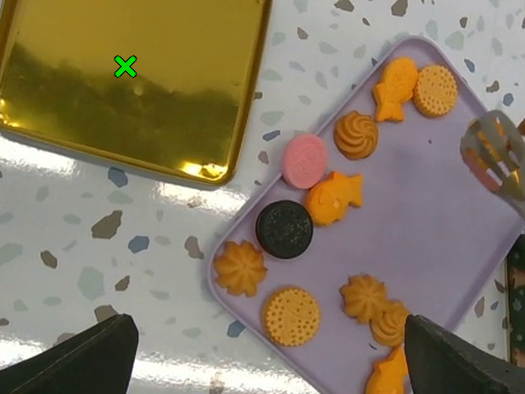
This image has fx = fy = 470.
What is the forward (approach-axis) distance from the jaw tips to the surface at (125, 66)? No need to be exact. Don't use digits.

Twenty-five centimetres

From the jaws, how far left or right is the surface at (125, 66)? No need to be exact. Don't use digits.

Eleven centimetres left

